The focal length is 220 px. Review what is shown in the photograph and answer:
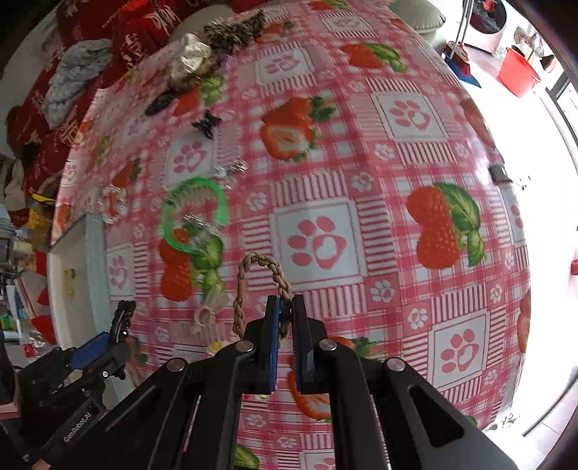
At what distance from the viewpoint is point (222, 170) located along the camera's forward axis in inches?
8.49

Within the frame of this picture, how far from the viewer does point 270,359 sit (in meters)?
0.071

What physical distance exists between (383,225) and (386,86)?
175 mm

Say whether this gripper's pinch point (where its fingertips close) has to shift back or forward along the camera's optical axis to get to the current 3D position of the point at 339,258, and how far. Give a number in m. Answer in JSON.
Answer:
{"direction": "forward", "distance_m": 0.050}

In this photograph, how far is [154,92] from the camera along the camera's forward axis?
287mm

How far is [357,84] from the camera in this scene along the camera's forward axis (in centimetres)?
19.8

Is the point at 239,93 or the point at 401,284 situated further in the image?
the point at 239,93

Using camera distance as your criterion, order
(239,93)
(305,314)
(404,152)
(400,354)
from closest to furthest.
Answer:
(305,314), (400,354), (404,152), (239,93)

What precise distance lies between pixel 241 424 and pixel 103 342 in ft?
0.529

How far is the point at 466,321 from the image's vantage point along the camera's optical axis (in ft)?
0.476

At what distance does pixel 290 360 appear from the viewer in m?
0.176

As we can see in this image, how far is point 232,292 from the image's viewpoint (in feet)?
0.646

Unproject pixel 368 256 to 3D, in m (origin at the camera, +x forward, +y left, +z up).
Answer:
(0.174, -0.070, -0.008)

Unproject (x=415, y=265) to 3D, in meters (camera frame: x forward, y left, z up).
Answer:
(0.164, -0.112, -0.016)

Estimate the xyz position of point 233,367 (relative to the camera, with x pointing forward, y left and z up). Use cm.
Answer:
(6.3, 1.6, -3.9)

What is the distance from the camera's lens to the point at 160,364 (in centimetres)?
20.7

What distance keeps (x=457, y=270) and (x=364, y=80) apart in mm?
232

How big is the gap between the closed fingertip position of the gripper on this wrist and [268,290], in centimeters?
6.3

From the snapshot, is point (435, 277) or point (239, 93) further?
point (239, 93)

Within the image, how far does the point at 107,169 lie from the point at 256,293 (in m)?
0.345

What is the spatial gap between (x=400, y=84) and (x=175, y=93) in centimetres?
32.3

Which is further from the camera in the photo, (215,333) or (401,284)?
(215,333)

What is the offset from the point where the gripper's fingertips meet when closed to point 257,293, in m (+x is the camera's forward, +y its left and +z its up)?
(0.062, 0.024, -0.005)

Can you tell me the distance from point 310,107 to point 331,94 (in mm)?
33

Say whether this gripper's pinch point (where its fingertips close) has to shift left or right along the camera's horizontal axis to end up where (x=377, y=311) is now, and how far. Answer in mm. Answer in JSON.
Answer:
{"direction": "right", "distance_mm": 76}

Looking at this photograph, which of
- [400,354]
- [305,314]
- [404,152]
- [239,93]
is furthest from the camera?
[239,93]

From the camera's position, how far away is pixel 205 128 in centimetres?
22.1
